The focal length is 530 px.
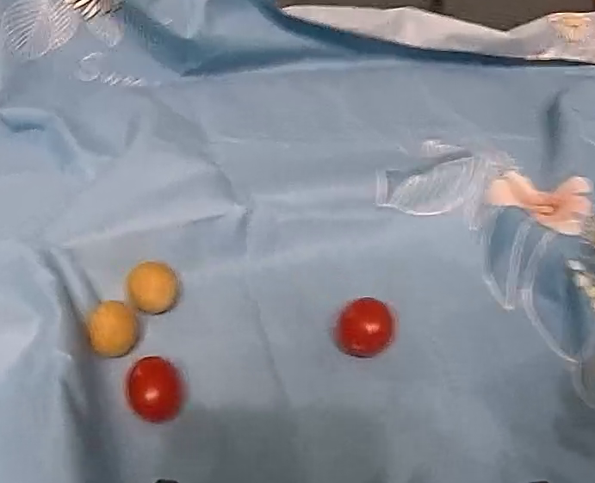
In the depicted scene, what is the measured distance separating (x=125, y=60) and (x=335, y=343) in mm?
383

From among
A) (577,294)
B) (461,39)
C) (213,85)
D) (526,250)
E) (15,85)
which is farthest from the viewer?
(461,39)

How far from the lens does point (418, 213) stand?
1.084 ft

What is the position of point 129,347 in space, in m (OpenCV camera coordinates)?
(-0.082, 0.048, 0.243)

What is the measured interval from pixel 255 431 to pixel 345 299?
96mm

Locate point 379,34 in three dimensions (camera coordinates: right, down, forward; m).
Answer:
(0.084, -0.236, 0.558)

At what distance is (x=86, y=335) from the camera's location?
0.234 metres

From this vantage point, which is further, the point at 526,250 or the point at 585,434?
the point at 526,250

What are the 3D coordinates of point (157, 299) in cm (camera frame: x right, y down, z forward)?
(-7.1, 2.7, 26.0)

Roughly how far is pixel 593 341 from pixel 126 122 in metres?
0.355

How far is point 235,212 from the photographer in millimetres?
292

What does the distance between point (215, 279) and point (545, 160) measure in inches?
12.31

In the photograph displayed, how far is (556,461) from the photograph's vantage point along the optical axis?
0.696 ft

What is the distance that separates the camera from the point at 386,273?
0.993 feet

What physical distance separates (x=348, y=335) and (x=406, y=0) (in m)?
0.489

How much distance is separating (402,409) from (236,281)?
114 millimetres

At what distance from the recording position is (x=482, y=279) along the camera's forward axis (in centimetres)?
30.9

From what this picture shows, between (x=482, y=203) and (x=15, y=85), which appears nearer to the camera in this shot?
(x=482, y=203)

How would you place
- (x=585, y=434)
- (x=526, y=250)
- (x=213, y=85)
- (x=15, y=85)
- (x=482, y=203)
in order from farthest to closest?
(x=213, y=85) > (x=15, y=85) > (x=482, y=203) > (x=526, y=250) > (x=585, y=434)

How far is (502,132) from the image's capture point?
0.466 metres

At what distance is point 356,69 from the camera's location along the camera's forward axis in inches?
21.96

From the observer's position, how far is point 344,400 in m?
0.235

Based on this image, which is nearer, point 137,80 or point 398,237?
point 398,237
